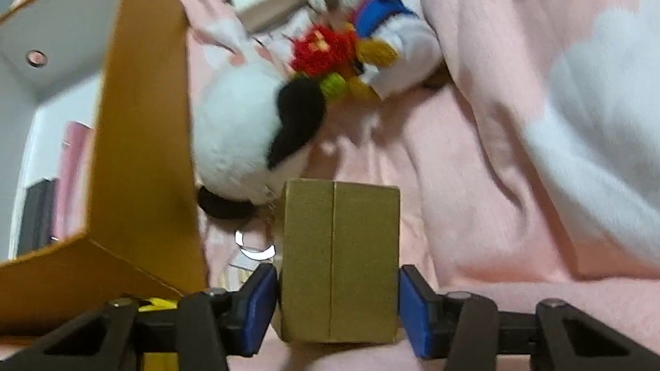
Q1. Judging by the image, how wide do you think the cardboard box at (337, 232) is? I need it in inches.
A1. 1.6 in

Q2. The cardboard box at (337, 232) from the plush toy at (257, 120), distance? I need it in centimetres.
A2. 12.4 cm

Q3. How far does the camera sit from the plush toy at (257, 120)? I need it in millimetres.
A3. 243 mm

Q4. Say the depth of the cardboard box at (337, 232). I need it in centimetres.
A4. 13.9 cm

